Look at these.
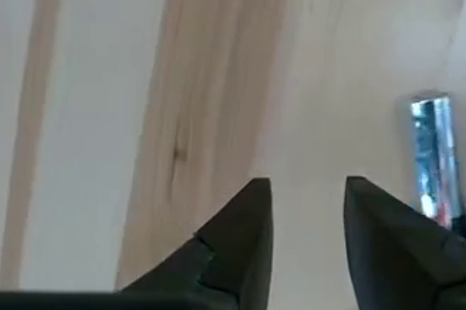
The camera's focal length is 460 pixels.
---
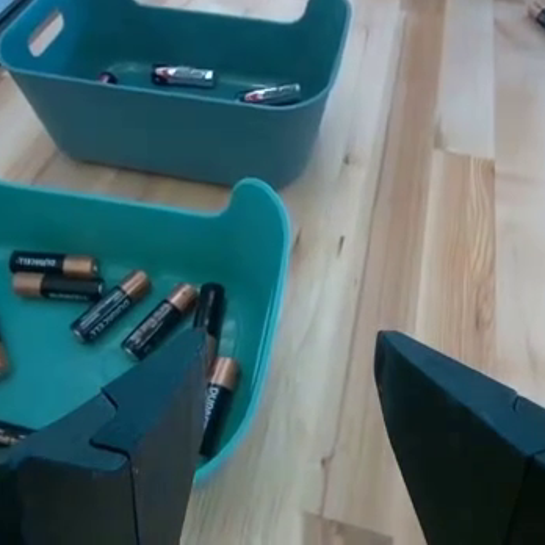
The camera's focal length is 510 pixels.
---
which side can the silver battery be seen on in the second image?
Left.
